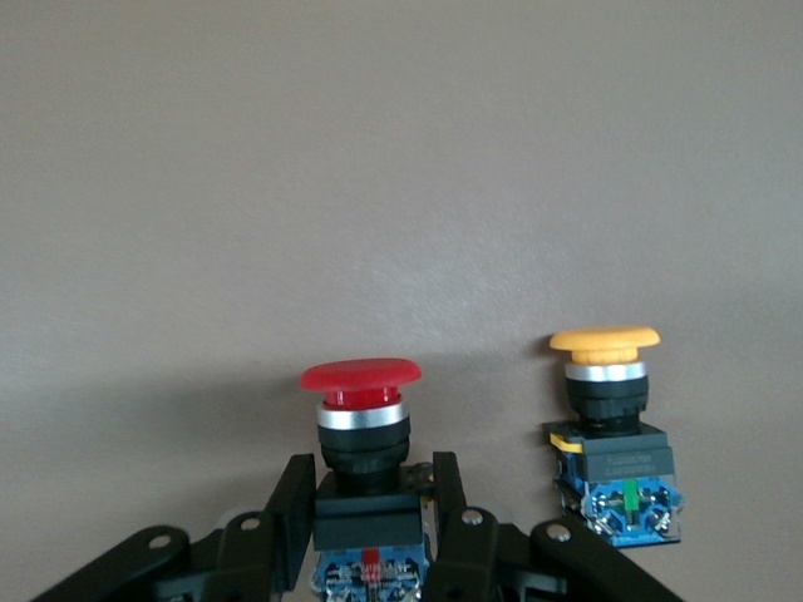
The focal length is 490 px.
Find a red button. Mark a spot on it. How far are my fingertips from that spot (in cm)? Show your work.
Where the fingertips would meet: at (372, 479), depth ~ 16.4 cm
Red button: at (360, 376), depth ~ 14.5 cm
Forward = object depth - fingertip depth = 14.5 - 16.4 = -1.9 cm
Right of the fingertips ~ -0.2 cm
Down from the fingertips ~ -3.8 cm
Distance = sqrt(forward**2 + right**2 + down**2) = sqrt((-1.9)**2 + (-0.2)**2 + (-3.8)**2) = 4.3 cm
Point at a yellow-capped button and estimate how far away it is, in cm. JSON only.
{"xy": [604, 341], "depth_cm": 17.3}
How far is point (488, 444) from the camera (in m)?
0.195
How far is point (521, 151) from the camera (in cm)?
20.6
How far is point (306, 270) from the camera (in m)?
0.197
